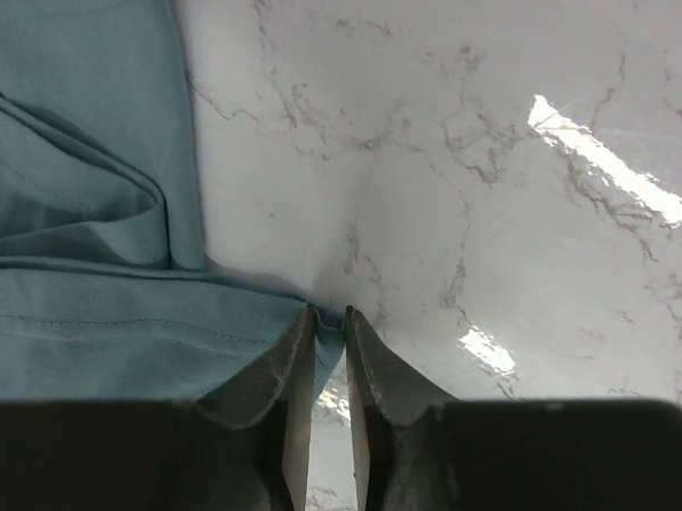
camera depth of the spot at pixel 469,431: 3.2 cm
sensor-to-spot at pixel 295,204 distance: 14.3 cm
camera depth of the spot at pixel 519,249: 13.0 cm
measured depth of the spot at pixel 433,197: 13.1 cm
depth at the spot at pixel 327,223: 14.2 cm
